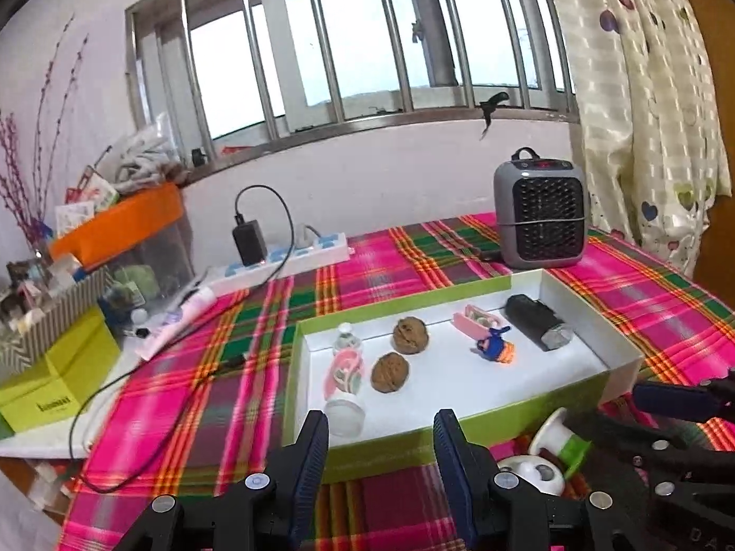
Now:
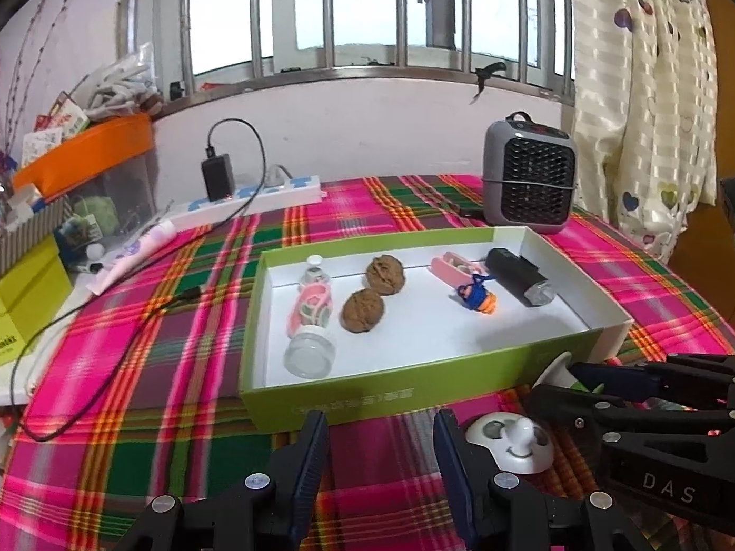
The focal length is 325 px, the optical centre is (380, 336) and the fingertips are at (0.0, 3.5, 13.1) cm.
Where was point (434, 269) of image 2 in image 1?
[456, 323]
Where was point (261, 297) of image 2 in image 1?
[300, 362]
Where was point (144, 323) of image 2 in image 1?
[194, 389]
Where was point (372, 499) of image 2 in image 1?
[399, 539]
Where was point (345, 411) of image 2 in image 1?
[376, 464]
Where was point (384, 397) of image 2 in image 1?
[411, 451]
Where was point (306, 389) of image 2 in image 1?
[342, 448]
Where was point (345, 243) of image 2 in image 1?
[372, 307]
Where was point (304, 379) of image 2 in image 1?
[341, 437]
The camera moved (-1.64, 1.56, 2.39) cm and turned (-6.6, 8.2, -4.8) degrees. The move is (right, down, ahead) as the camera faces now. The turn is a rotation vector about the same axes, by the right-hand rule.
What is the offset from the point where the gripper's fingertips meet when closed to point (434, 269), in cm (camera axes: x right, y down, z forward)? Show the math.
Match in image 1: (456, 323)
Lens distortion: small
Corrected for the turn = (456, 323) rotated by (6.6, -8.2, 4.8) degrees = (411, 290)
Parallax in x = 411 - 434 = -23 px
Pixels from centre = 411 - 380 = 31 px
Depth = (focal length × move right - pixels from centre × move ahead) / parallax = (325 × (-1.64) - 31 × 2.39) / (-23) = (-533 - 74.09) / (-23) = -607.09 / (-23) = 26.4 cm
Right of the camera ≈ 4.5 cm
Down from the camera ≈ -5.6 cm
From the fingertips = (right, down, depth) - fingertips = (4.5, -5.6, 26.4) - (0.0, 3.5, 13.1) = (4.5, -9.1, 13.3) cm
Would the fingertips close on that exact spot? no
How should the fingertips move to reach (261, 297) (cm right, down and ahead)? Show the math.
Match in image 1: (300, 362)
Lens distortion: too large to triangulate
Depth ≈ 21.4 cm
Right of the camera ≈ -8.2 cm
Down from the camera ≈ -2.7 cm
From the fingertips = (right, down, depth) - fingertips = (-8.2, -2.7, 21.4) - (0.0, 3.5, 13.1) = (-8.2, -6.2, 8.3) cm
Would the fingertips close on that exact spot? no
